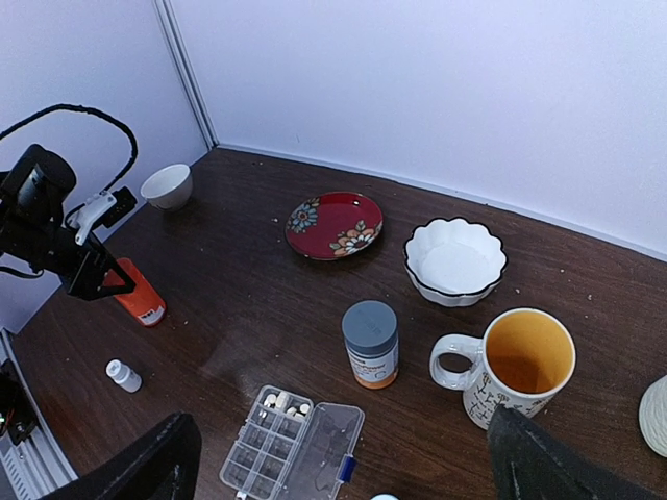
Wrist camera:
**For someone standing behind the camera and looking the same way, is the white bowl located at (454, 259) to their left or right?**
right

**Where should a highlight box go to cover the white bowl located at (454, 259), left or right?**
right

